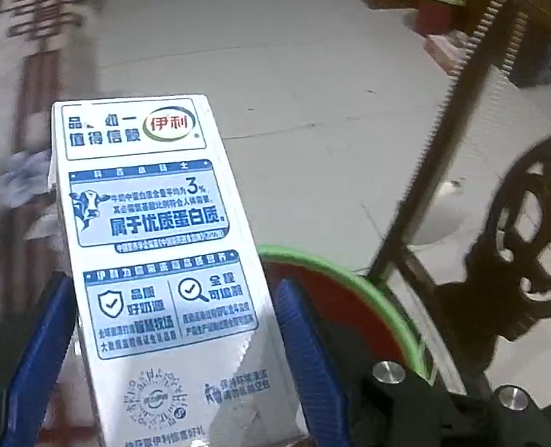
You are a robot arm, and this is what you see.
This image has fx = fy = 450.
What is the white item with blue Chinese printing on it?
A milk carton
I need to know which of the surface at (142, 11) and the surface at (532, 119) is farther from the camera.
Depth comparison of the surface at (142, 11) and the surface at (532, 119): the farther is the surface at (142, 11).
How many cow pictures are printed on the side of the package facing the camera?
One
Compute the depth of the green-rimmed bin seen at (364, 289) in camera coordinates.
The green-rimmed bin seen at (364, 289) is at a depth of 15.4 inches.
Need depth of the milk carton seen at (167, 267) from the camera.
The milk carton seen at (167, 267) sits 4.4 inches from the camera.
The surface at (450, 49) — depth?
The camera depth at the surface at (450, 49) is 74.3 inches.
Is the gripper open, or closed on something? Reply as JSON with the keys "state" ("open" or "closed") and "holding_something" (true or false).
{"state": "closed", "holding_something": true}
